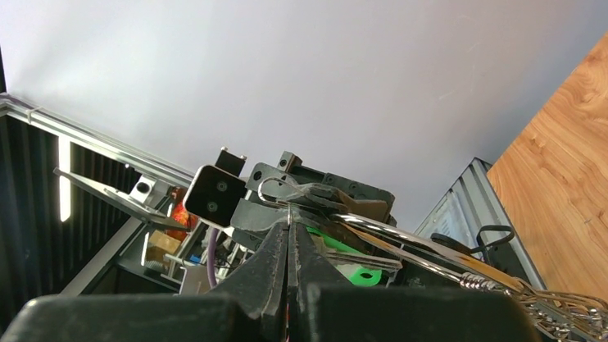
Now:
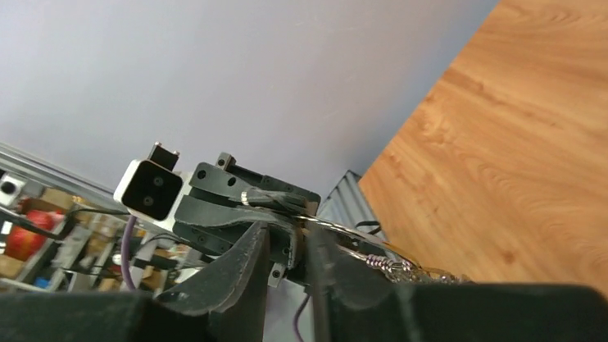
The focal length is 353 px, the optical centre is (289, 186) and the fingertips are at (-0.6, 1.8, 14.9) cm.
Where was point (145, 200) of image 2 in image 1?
[209, 206]
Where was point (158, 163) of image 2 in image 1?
[222, 168]
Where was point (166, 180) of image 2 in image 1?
[231, 185]
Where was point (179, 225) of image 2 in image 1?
[237, 231]
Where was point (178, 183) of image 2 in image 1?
[242, 187]
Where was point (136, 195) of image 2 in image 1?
[199, 201]
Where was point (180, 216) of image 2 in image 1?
[235, 222]
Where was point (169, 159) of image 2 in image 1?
[235, 164]
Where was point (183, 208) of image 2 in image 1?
[239, 213]
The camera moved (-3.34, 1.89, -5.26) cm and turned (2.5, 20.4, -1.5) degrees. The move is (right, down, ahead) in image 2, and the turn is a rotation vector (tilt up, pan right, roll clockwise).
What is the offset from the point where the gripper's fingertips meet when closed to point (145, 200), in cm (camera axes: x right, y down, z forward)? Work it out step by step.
Match in image 1: (209, 206)
Lens distortion: small
Corrected for the turn = (209, 206) rotated by (-2.5, -20.4, 1.5) degrees = (57, 222)
Shift in x = 57 - 145 = -88 px
Pixels from centre = 57 - 289 = -232 px
Depth = (focal length * move right - pixels from centre * move ahead) / shift = (353 * (-3.34) - (-232) * (-5.26)) / (-88) = (-1179.02 - 1220.32) / (-88) = -2399.34 / (-88) = 27.3 cm
Right of the camera = (x - centre x) * depth / focal length = (145 - 289) * 27.3 / 353 = -11.1 cm
Down from the camera = (y - centre y) * depth / focal length = (200 - 186) * 27.3 / 353 = 1.1 cm
From the fingertips = (right, down, depth) - fingertips = (-11.1, 1.1, 27.3) - (-0.6, 1.8, 14.9) = (-10.5, -0.7, 12.4) cm
Would the fingertips close on that exact spot? no
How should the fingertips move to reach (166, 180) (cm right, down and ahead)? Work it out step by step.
Match in image 1: (231, 185)
Lens distortion: small
Corrected for the turn = (231, 185) rotated by (-2.5, -20.4, 1.5) degrees = (87, 198)
Shift in x = 87 - 166 = -79 px
Pixels from centre = 87 - 289 = -202 px
Depth = (focal length * move right - pixels from centre * move ahead) / shift = (353 * (-3.34) - (-202) * (-5.26)) / (-79) = (-1179.02 - 1062.52) / (-79) = -2241.54 / (-79) = 28.4 cm
Right of the camera = (x - centre x) * depth / focal length = (166 - 289) * 28.4 / 353 = -9.9 cm
Down from the camera = (y - centre y) * depth / focal length = (180 - 186) * 28.4 / 353 = -0.5 cm
From the fingertips = (right, down, depth) - fingertips = (-9.9, -0.5, 28.4) - (-0.6, 1.8, 14.9) = (-9.3, -2.3, 13.5) cm
Would the fingertips close on that exact spot? no
